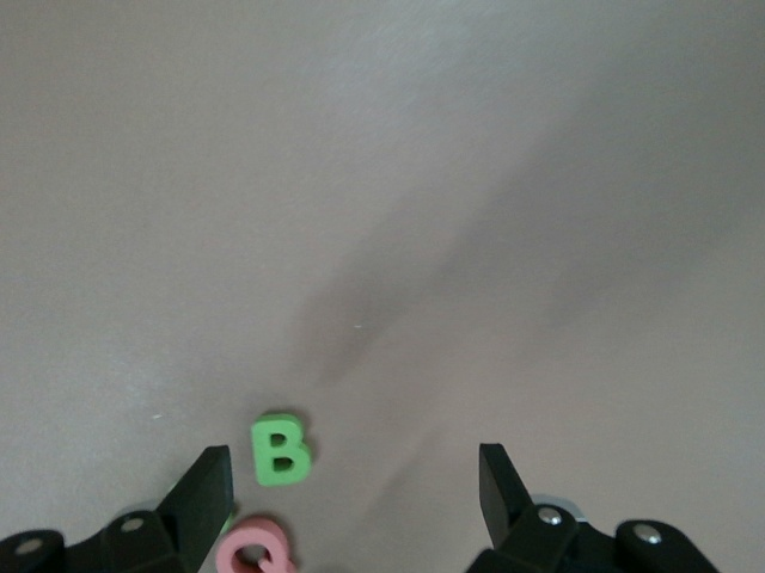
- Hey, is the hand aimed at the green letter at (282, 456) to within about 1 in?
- nope
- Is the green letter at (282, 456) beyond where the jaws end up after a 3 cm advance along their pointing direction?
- yep
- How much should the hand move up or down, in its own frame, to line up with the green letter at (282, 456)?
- 1.0 in down
